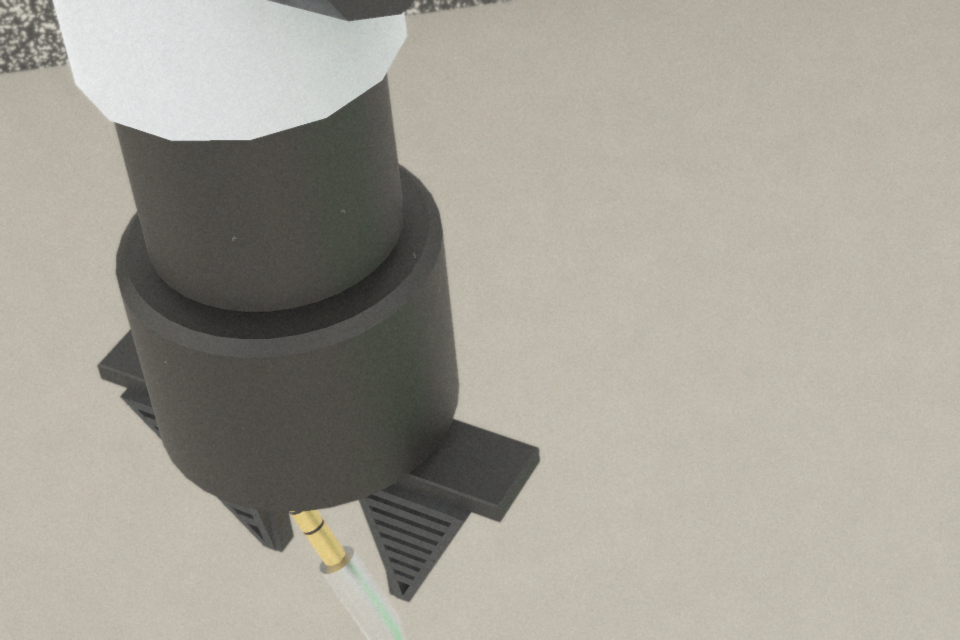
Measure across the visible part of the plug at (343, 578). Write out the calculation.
Physical size: about 1.0 cm
Opposite edges: (332, 586), (363, 565)
Size in the image = sqrt((363 - 332)^2 + (586 - 565)^2) = 37 px
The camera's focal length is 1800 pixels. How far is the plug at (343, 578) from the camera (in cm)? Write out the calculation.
Distance = focal length * physical size / size in the image = 1800 * 1.0 / 37 = 48.6 cm
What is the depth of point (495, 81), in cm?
251.6
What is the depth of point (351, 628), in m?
1.779
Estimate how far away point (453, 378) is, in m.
0.432
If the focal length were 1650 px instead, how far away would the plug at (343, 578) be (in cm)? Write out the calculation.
Distance = focal length * physical size / size in the image = 1650 * 1.0 / 37 = 44.6 cm
